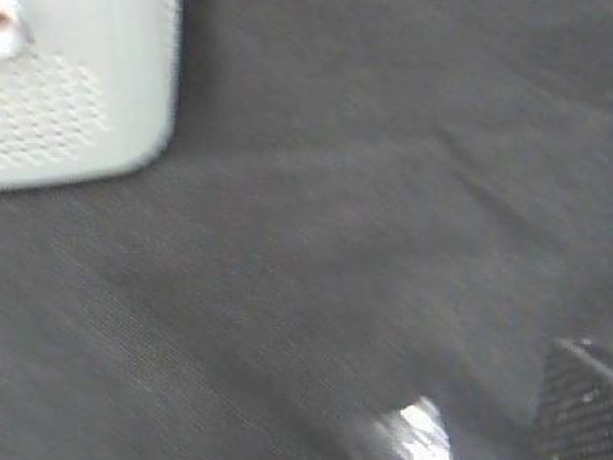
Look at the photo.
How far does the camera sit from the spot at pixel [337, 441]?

Maybe 39.3 cm.

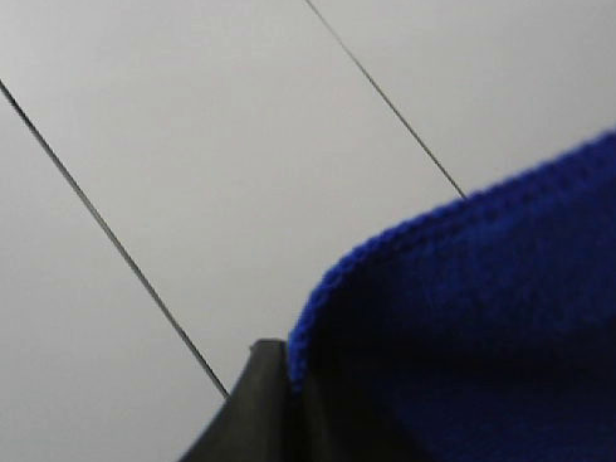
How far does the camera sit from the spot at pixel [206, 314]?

Maybe 53.0 cm.

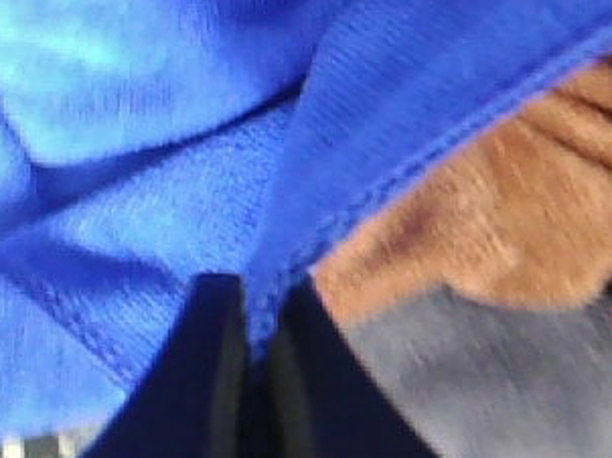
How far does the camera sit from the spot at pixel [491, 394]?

Maybe 19.5 cm.

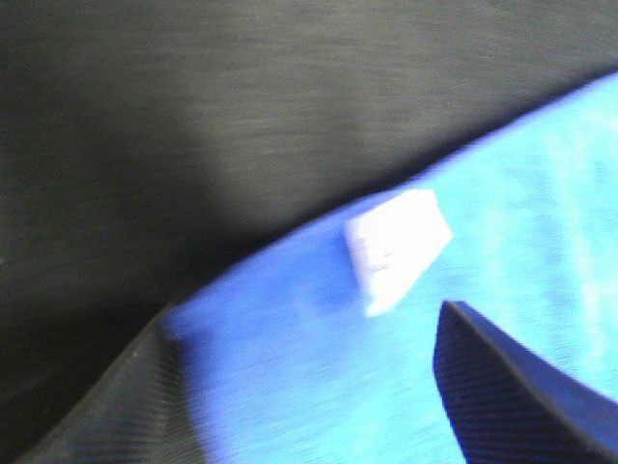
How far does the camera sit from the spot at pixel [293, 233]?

Maybe 13.2 cm.

